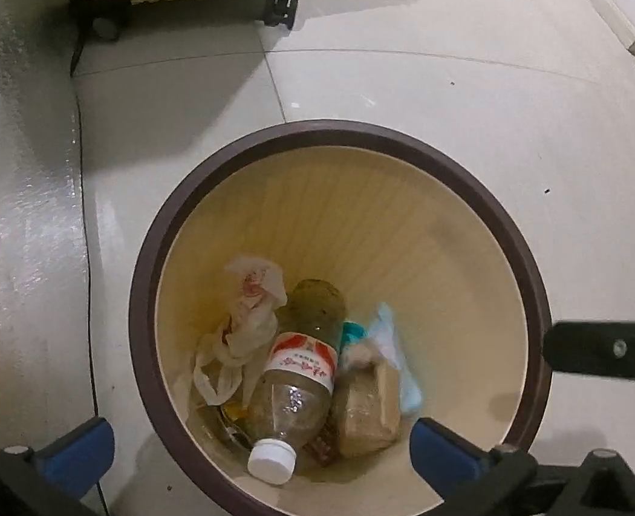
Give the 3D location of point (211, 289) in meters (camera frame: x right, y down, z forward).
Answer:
(-0.081, 0.024, 0.339)

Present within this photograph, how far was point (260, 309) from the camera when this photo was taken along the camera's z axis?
0.362 metres

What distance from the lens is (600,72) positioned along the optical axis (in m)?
0.916

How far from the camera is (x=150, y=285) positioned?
212 mm

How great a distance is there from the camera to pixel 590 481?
7.5 centimetres

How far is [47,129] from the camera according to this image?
1.208 feet

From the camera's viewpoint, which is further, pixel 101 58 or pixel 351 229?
pixel 101 58

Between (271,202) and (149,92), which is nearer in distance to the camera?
(271,202)

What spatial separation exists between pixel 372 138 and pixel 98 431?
0.231 m

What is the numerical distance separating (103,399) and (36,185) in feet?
0.758

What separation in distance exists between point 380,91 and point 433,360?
1.494 ft

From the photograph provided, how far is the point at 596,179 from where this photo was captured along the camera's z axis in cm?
72.6

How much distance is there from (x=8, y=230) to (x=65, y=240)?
13.8cm

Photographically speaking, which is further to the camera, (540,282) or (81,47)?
(81,47)

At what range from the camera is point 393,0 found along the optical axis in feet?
2.592

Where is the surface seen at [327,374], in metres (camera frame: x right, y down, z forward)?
(0.009, 0.091, 0.351)

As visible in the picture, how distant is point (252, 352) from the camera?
396 millimetres

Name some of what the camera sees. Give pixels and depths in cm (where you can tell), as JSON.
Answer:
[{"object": "black cable", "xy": [78, 51]}, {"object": "clear plastic bottle", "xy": [292, 396]}, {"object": "teal-white wrapper", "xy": [389, 342], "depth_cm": 36.2}, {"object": "crumpled plastic bag", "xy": [244, 324], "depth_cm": 37.0}]
